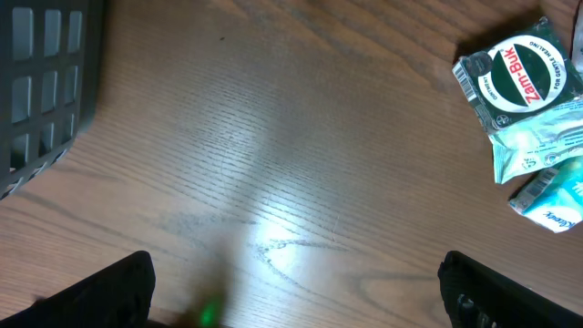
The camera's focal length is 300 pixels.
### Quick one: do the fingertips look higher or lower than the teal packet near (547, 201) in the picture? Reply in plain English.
The fingertips are lower in the picture.

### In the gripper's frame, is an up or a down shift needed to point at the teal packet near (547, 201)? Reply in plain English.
For pointing at the teal packet near (547, 201), the required vertical shift in the gripper's own frame is down.

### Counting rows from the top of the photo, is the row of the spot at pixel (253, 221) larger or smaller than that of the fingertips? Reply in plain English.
The row number is smaller for the spot at pixel (253, 221).

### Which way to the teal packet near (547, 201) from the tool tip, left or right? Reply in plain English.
In the photo, the teal packet near (547, 201) is found to the right of the gripper.

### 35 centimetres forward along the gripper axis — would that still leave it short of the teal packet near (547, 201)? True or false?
False

